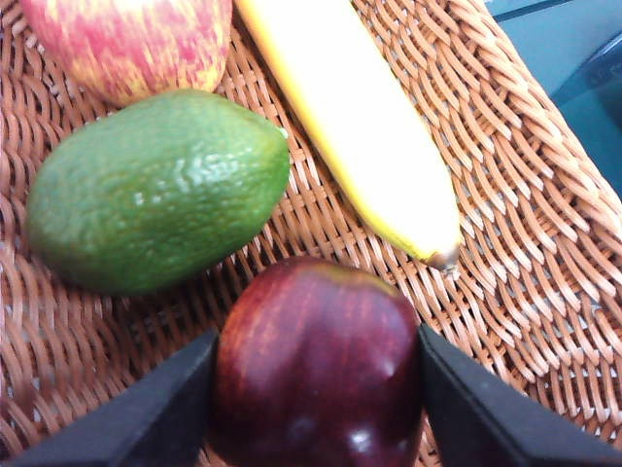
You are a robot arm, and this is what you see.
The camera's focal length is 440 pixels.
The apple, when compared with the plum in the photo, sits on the left.
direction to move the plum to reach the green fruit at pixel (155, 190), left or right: left
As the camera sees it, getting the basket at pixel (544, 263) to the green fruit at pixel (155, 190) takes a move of 0.126 meters to the left, 0.023 meters up and 0.029 meters back.
